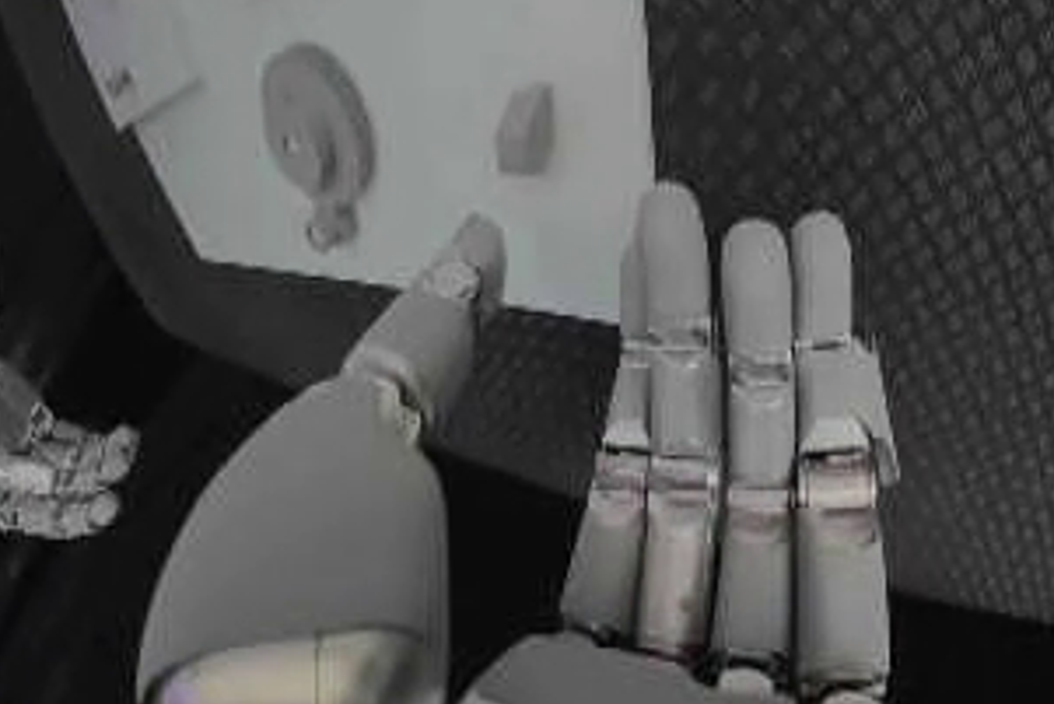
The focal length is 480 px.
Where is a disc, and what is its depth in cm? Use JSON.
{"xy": [320, 117], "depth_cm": 17.3}
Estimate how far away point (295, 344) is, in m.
0.364
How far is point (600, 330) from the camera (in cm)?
20.5
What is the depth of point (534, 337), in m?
0.228
